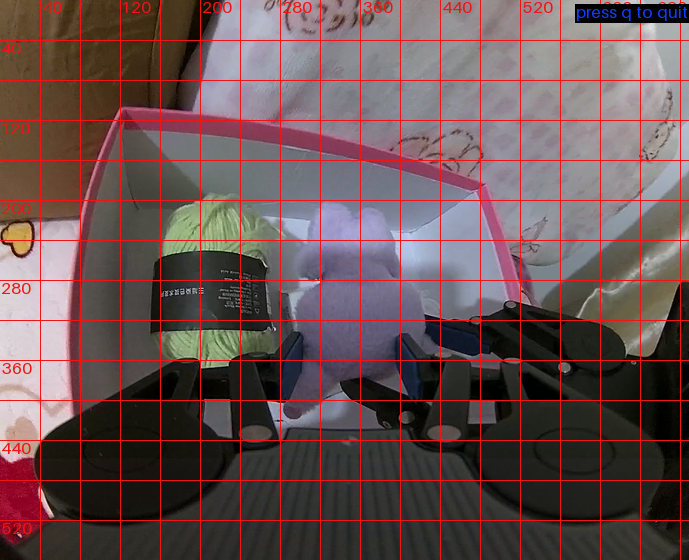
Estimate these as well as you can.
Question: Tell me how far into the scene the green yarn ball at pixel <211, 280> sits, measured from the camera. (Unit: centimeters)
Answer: 15.9 centimetres

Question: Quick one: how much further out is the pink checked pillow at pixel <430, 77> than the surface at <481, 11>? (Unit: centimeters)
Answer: 4.4 centimetres

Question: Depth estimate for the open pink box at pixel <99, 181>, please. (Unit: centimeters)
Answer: 11.6 centimetres

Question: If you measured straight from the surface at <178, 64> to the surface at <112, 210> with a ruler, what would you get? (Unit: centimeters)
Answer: 10.2 centimetres

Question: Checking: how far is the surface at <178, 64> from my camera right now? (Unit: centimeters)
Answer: 15.6 centimetres

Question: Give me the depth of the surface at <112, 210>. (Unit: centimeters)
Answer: 14.9 centimetres

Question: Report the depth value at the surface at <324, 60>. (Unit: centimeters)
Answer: 15.4 centimetres

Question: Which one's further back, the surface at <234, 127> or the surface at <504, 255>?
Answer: The surface at <504, 255>

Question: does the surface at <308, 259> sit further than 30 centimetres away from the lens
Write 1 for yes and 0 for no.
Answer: 0

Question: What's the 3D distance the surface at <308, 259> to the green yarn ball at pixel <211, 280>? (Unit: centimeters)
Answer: 5.3 centimetres

